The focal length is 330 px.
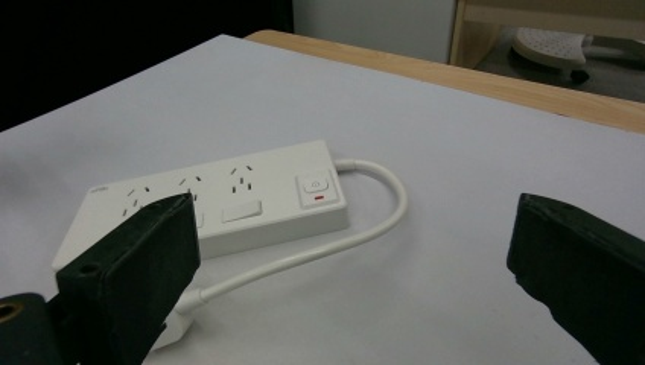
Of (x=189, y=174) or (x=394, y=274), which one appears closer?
(x=394, y=274)

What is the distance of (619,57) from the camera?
4.946 feet

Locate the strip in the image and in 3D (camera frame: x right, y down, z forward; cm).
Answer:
[228,201], at (-7.1, 1.5, 25.4)

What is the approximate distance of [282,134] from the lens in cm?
35.5

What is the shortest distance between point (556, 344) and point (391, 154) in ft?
0.61

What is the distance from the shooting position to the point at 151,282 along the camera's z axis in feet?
0.23

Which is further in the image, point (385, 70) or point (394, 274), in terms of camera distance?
point (385, 70)

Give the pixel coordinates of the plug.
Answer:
(171, 326)

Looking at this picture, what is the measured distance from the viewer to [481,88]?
40.5 cm

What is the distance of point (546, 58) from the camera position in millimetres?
1444

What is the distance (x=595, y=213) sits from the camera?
0.24m

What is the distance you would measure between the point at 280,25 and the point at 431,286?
135.0 cm

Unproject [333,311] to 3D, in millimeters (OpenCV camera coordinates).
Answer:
(7, 81, 206)

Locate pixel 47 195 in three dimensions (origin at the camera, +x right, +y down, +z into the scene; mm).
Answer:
(-271, 13, 325)

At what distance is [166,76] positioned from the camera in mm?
501

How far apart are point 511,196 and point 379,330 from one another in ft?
0.49

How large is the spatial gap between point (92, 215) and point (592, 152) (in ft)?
1.38

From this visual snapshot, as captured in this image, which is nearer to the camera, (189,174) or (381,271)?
(381,271)

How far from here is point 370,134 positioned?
337 mm
